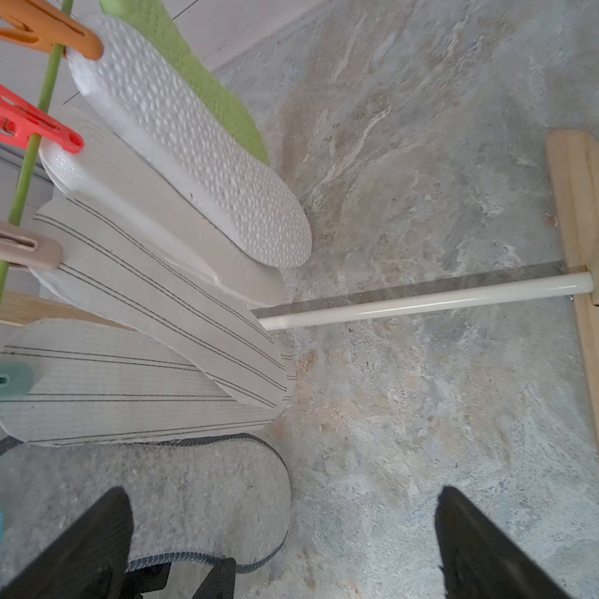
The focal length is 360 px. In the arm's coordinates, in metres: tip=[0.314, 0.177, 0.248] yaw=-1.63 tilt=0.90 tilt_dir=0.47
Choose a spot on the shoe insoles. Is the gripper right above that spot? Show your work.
Shoe insoles: pixel (169, 312)
Going straight down, the gripper lands at: (440, 440)
Gap right in the image: about -0.130 m
Gap up in the image: about 0.079 m
Image right, in the arm's axes = (cos(yaw), sin(yaw)) = (cos(-1.63), sin(-1.63)) = (-0.059, -0.998)
Image up, in the arm's axes = (-sin(yaw), cos(yaw)) = (0.998, -0.059)
Move = gap right * image right + gap up * image up = -0.130 * (-0.059, -0.998) + 0.079 * (0.998, -0.059) = (0.087, 0.125) m
Goal = tip + move = (0.314, 0.177) + (0.087, 0.125) = (0.401, 0.302) m
Length of the move = sqrt(0.087^2 + 0.125^2) = 0.152 m
Lined up (within 0.02 m)? 0.152 >= 0.02, so no
